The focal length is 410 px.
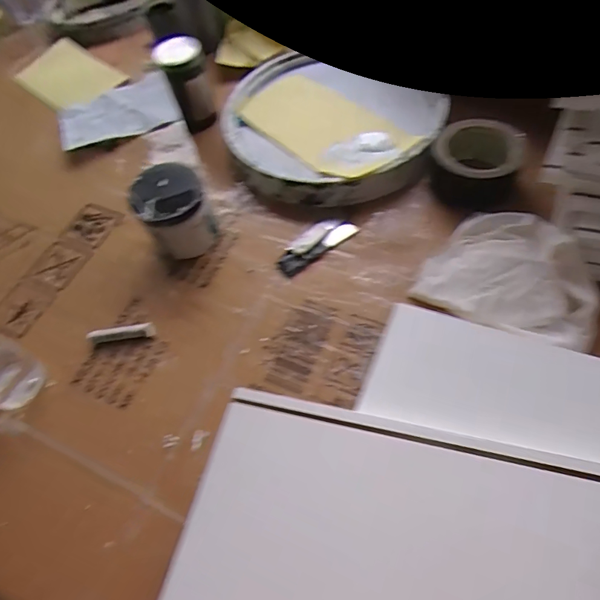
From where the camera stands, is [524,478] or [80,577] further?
[524,478]

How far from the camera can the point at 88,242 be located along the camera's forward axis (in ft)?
1.650

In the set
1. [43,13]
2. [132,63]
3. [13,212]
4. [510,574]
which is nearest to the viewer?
[510,574]

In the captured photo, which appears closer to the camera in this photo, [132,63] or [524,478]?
[524,478]

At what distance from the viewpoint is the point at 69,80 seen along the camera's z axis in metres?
0.713

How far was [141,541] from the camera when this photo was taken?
0.339 m

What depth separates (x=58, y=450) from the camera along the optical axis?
385mm

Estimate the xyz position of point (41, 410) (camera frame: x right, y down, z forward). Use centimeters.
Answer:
(-26.0, 11.1, 41.6)

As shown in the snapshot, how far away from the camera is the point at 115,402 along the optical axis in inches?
15.91

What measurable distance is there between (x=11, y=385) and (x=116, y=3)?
0.741 meters

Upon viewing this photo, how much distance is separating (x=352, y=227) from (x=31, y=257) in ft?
1.334

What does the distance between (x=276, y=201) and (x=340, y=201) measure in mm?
82

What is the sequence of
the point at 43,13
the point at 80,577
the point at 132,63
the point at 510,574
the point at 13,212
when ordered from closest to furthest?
the point at 80,577 < the point at 510,574 < the point at 13,212 < the point at 132,63 < the point at 43,13

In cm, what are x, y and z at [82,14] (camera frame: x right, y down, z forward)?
(-40.2, -52.7, 76.6)

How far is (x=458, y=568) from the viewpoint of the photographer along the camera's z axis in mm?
371

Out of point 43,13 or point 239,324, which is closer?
point 239,324

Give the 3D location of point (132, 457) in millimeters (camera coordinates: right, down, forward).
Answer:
(-151, 142, 374)

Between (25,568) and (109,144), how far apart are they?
0.526 meters

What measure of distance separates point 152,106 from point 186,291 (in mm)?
386

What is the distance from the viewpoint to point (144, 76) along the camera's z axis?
0.682m

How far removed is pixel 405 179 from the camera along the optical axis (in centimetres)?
48.5

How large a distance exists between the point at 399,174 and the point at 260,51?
350 millimetres

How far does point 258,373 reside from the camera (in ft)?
1.338
